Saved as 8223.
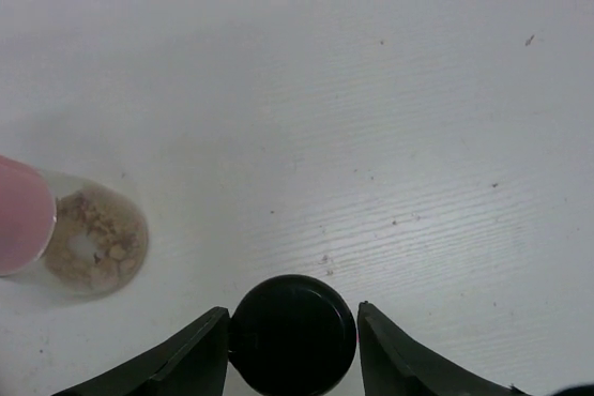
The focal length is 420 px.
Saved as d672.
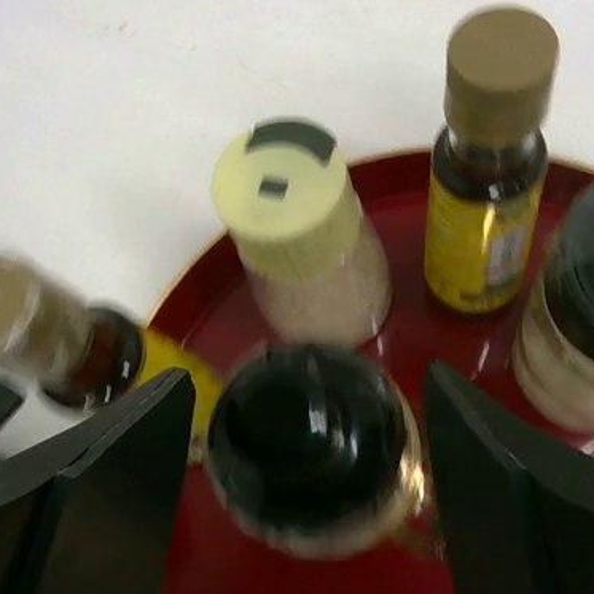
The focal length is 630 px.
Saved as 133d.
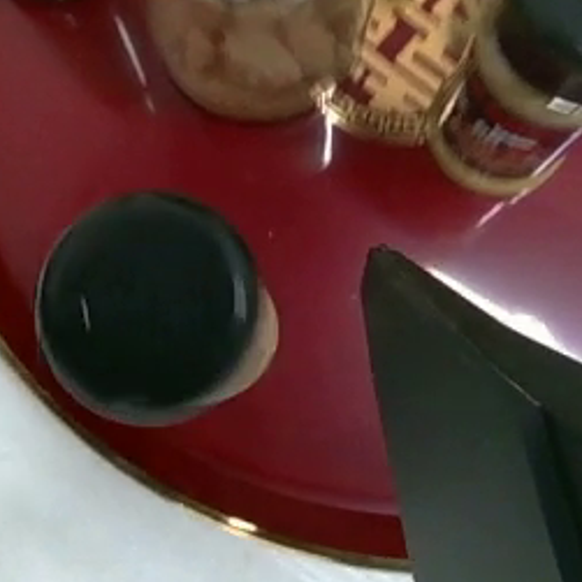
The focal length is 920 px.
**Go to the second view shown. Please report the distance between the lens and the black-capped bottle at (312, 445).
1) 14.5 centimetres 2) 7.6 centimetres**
1

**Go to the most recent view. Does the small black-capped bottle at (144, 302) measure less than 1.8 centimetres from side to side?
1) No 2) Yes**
1

